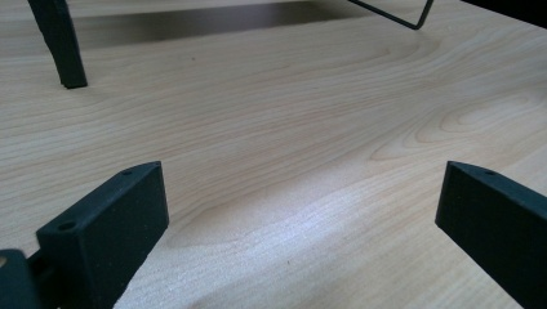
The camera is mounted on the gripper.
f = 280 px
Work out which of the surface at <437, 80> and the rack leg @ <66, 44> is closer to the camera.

The rack leg @ <66, 44>

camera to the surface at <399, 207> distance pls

21.7 cm

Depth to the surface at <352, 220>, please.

20.3 cm

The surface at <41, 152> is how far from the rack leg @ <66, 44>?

11.1 cm

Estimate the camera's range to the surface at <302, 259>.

17.8 cm

